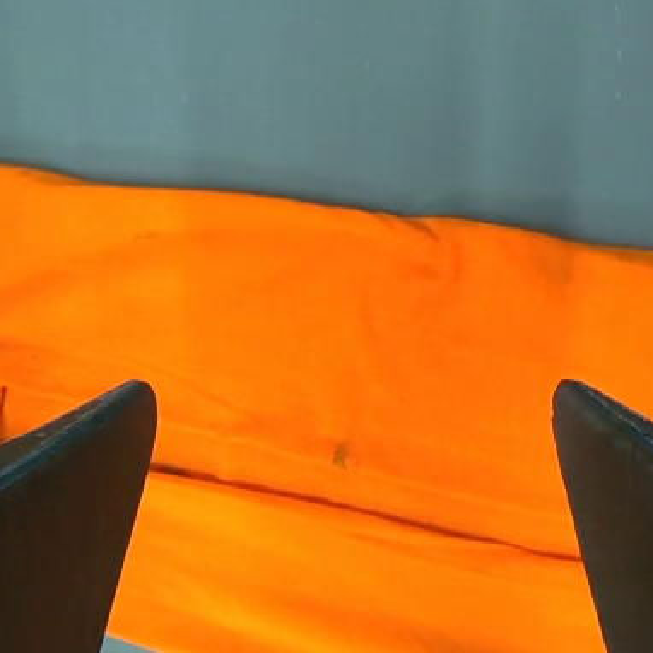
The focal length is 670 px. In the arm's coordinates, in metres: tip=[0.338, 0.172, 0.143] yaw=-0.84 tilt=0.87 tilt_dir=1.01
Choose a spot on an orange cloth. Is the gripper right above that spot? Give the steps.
Orange cloth: at (356, 537)
Going straight down, the gripper lands at: (453, 341)
Error right in the picture ≈ -0.042 m
Error up in the picture ≈ -0.087 m
Picture right, in the arm's axes = (cos(yaw), sin(yaw)) = (cos(-0.84), sin(-0.84)) = (0.667, -0.745)
Picture up, in the arm's axes = (-sin(yaw), cos(yaw)) = (0.745, 0.667)
Move = error right × picture right + error up × picture up = -0.042 × (0.667, -0.745) + (-0.087) × (0.745, 0.667) = (-0.093, -0.027) m
New position = tip + move = (0.338, 0.172) + (-0.093, -0.027) = (0.245, 0.145) m
Length of the move = √((-0.093)² + (-0.027)²) = 0.097 m
Lined up (within 0.02 m)? 0.097 ≥ 0.02, so no
